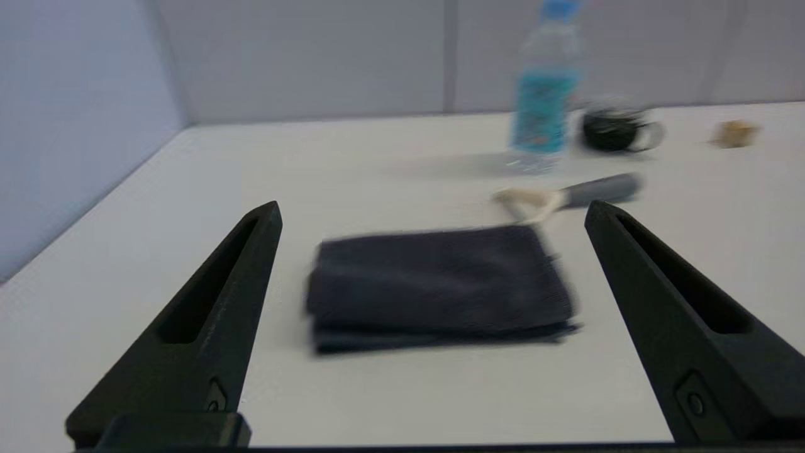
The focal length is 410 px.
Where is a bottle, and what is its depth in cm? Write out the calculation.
Location: (549, 51)
Opposite edges: (518, 82), (574, 88)
Size in the image = sqrt((574 - 518)^2 + (88 - 82)^2) = 56 px
Actual size: about 5.6 cm
Depth = focal length * actual size / size in the image = 410 * 5.6 / 56 = 41.0 cm
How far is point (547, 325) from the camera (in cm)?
27.1
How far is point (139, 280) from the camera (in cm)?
32.6
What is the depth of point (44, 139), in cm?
37.4
